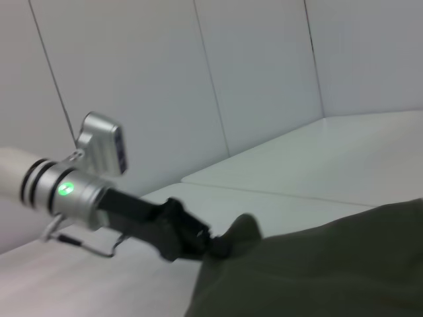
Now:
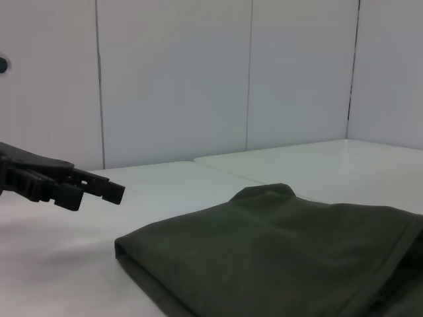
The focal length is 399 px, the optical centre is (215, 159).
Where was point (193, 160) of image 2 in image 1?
[180, 180]
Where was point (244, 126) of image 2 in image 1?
[222, 133]
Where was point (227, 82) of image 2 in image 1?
[193, 97]
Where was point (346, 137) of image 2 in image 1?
[323, 115]
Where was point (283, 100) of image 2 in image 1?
[252, 98]
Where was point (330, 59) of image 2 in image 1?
[287, 46]
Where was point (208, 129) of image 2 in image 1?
[187, 146]
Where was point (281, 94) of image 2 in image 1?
[249, 92]
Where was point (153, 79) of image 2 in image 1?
[121, 115]
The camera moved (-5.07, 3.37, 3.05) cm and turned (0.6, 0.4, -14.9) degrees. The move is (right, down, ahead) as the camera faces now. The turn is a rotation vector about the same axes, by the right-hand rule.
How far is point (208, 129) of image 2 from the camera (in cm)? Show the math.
Same point in image 1: (187, 146)
Lens distortion: small
With the camera's turn undone = (187, 146) rotated by (-0.6, -0.4, 14.9) degrees = (188, 143)
Parallax in x = 188 - 208 = -20 px
Pixels from centre = 188 - 215 = -27 px
Depth = (focal length * move right - pixels from centre * move ahead) / parallax = (399 * (-5.07) - (-27) * 3.05) / (-20) = (-2022.93 - (-82.35)) / (-20) = -1940.58 / (-20) = 97.0 cm
